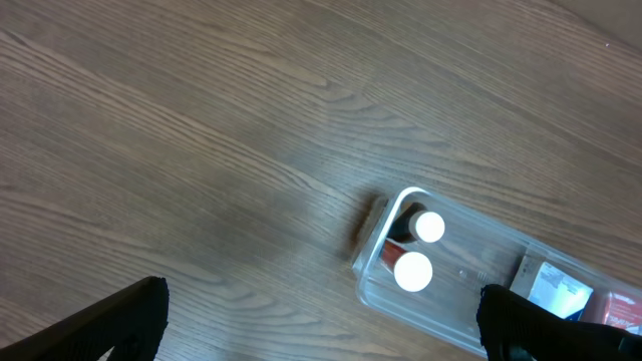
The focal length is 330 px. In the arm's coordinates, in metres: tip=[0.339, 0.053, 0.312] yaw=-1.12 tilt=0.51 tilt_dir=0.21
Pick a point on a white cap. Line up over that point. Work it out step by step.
White cap: at (413, 266)
Going straight down, the gripper lands at: (288, 217)
Gap right in the picture ≈ 0.106 m
Gap up in the picture ≈ -0.032 m
Picture right, in the arm's axes = (cos(yaw), sin(yaw)) = (cos(-1.12), sin(-1.12)) = (0.436, -0.900)
Picture up, in the arm's axes = (-sin(yaw), cos(yaw)) = (0.900, 0.436)
Move = gap right · picture right + gap up · picture up = 0.106 · (0.436, -0.900) + (-0.032) · (0.900, 0.436) = (0.017, -0.109) m
Target = tip + move = (0.339, 0.053) + (0.017, -0.109) = (0.356, -0.056) m
Distance to move = √(0.017² + (-0.109)²) = 0.110 m
Lined up before the move (within 0.02 m)? 0.110 ≥ 0.02, so no
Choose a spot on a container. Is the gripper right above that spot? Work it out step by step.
Container: at (479, 254)
Going straight down, the gripper lands at: (288, 217)
Gap right in the picture ≈ 0.259 m
Gap up in the picture ≈ -0.050 m
Picture right, in the arm's axes = (cos(yaw), sin(yaw)) = (cos(-1.12), sin(-1.12)) = (0.436, -0.900)
Picture up, in the arm's axes = (-sin(yaw), cos(yaw)) = (0.900, 0.436)
Move = gap right · picture right + gap up · picture up = 0.259 · (0.436, -0.900) + (-0.050) · (0.900, 0.436) = (0.068, -0.255) m
Target = tip + move = (0.339, 0.053) + (0.068, -0.255) = (0.407, -0.202) m
Distance to move = √(0.068² + (-0.255)²) = 0.264 m
Lined up (within 0.02 m)? 0.264 ≥ 0.02, so no
